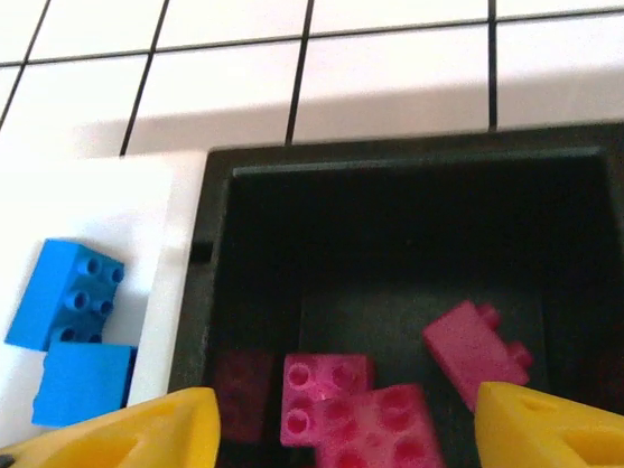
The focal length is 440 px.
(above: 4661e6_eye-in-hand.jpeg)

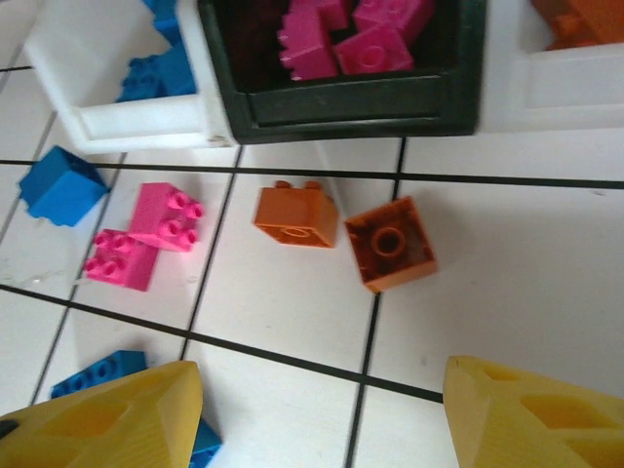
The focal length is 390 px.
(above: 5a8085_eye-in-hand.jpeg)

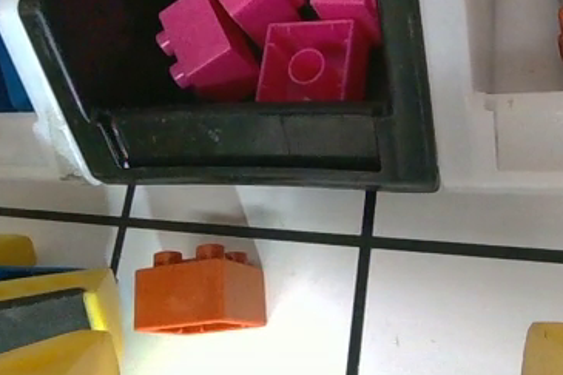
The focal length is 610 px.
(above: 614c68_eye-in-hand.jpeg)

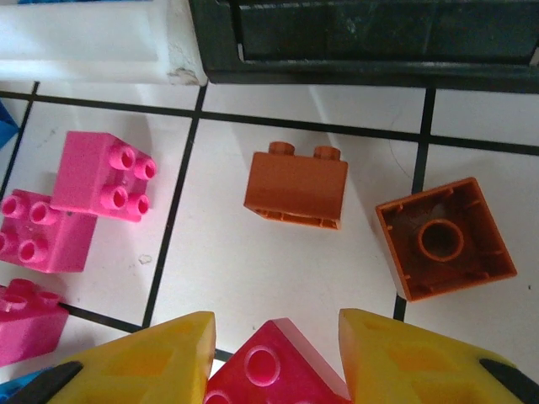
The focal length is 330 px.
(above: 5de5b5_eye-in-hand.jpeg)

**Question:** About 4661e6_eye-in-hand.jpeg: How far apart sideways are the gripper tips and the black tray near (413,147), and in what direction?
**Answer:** Right 20 millimeters.

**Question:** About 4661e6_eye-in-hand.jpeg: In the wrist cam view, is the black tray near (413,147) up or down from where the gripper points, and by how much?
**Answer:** Up 42 millimeters.

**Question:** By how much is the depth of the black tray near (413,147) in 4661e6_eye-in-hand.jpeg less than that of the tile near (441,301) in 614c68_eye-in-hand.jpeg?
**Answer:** 65 millimeters.

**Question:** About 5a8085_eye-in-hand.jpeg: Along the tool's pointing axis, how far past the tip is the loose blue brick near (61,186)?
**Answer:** Approx. 167 millimeters.

